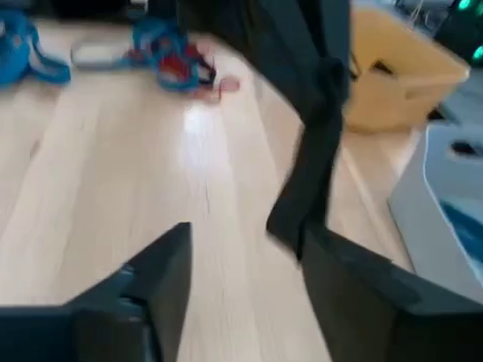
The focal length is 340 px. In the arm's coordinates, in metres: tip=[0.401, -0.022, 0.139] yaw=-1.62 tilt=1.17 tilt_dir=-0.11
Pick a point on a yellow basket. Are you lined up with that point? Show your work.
Yellow basket: pixel (393, 98)
Going straight down, the gripper lands: below the image
Gap right in the image ≈ 0.205 m
Gap up in the image ≈ 0.265 m
Image right, in the arm's axes = (cos(yaw), sin(yaw)) = (cos(-1.62), sin(-1.62)) = (-0.049, -0.999)
Image up, in the arm's axes = (-sin(yaw), cos(yaw)) = (0.999, -0.049)
Move = gap right × image right + gap up × image up = 0.205 × (-0.049, -0.999) + 0.265 × (0.999, -0.049) = (0.255, -0.218) m
Target = tip + move = (0.401, -0.022) + (0.255, -0.218) = (0.656, -0.240) m
Distance to move = √(0.255² + (-0.218)²) = 0.335 m
Lined up (within 0.02 m)? 0.335 ≥ 0.02, so no
